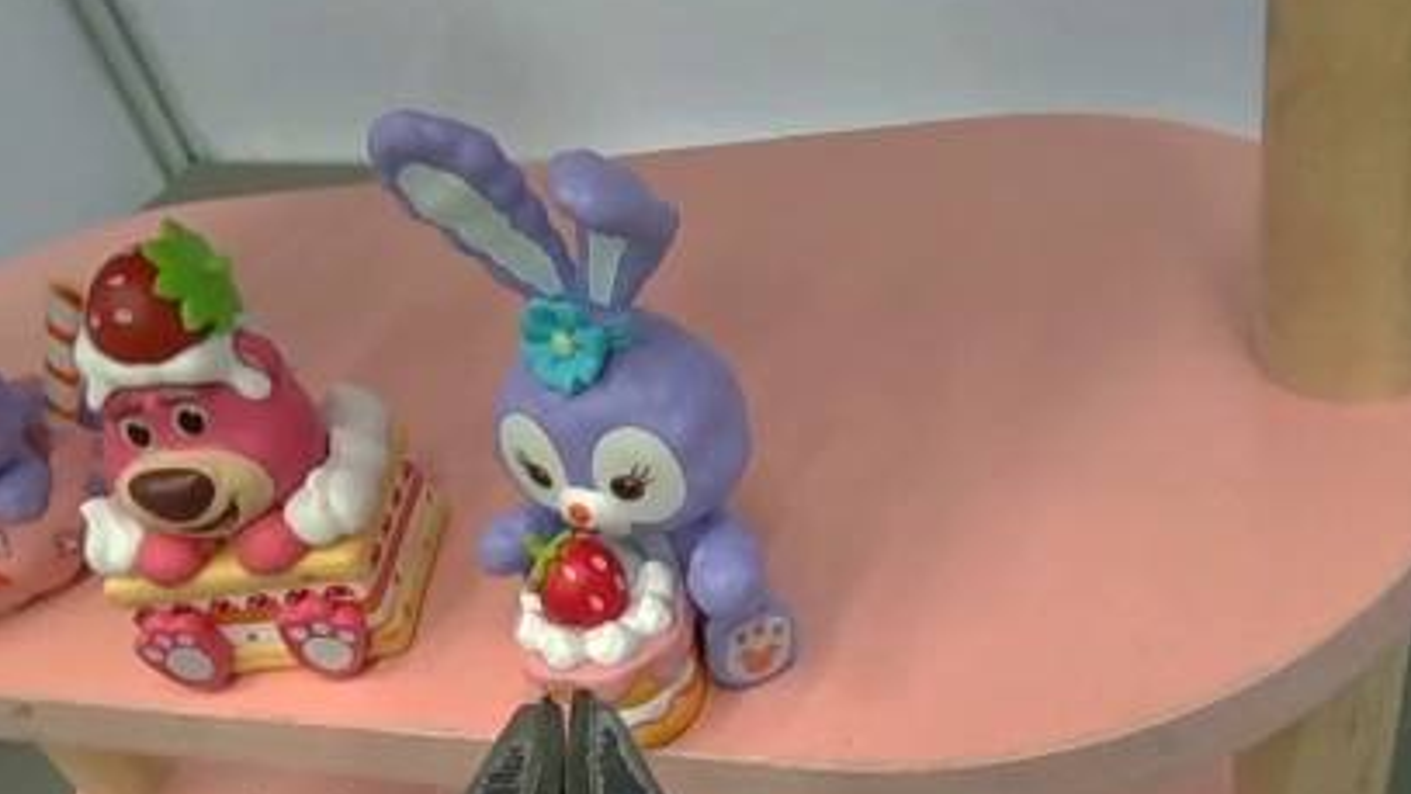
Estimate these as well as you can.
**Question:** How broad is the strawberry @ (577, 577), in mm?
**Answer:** approximately 14 millimetres

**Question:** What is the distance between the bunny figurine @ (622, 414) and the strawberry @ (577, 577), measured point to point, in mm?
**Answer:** approximately 24 millimetres

